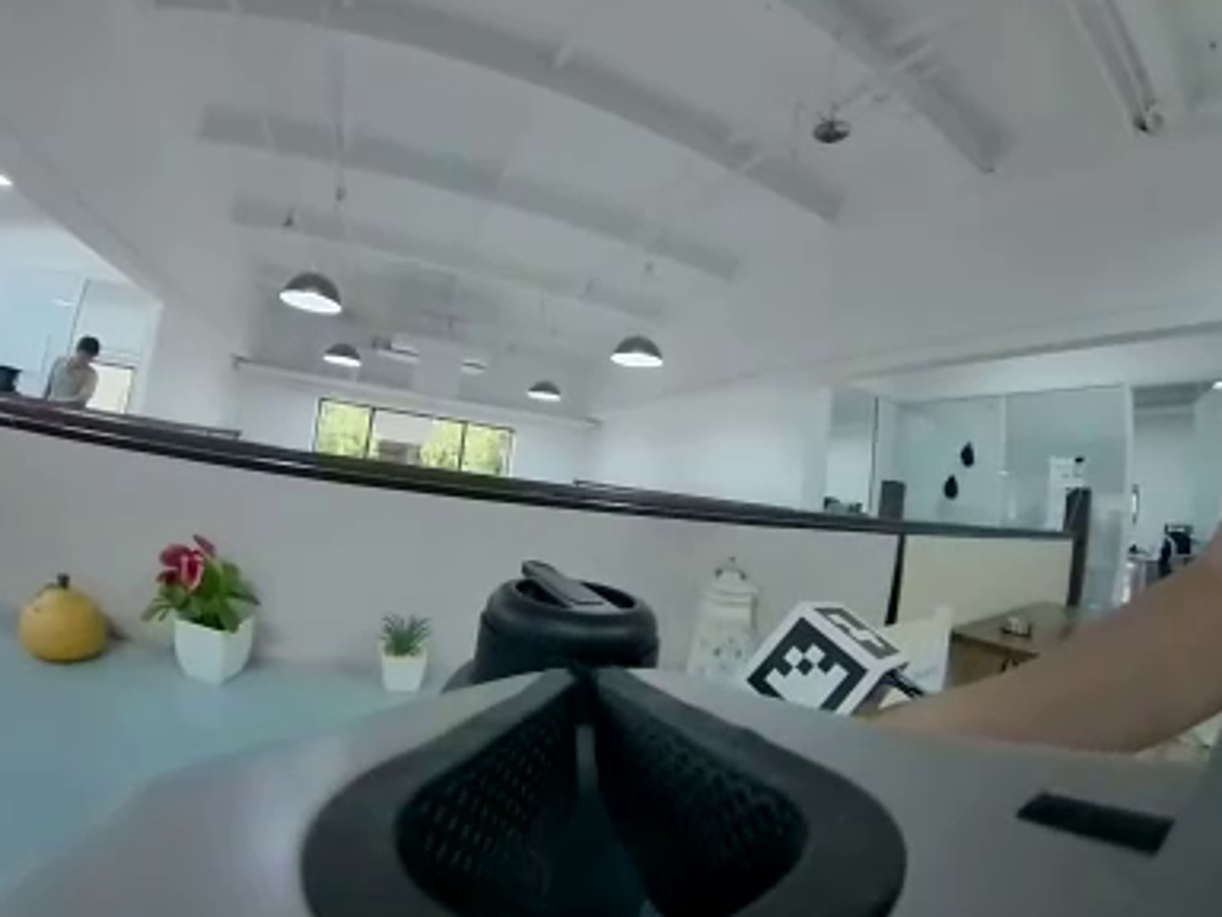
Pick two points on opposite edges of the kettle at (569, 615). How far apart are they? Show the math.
Physical size ≈ 8.9 cm
Opposite edges: (478, 623), (649, 609)
Size in pixels = √((649 - 478)² + (623 - 609)²) = 172 px
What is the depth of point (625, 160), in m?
3.68
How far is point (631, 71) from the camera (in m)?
2.78
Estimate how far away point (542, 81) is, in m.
2.80
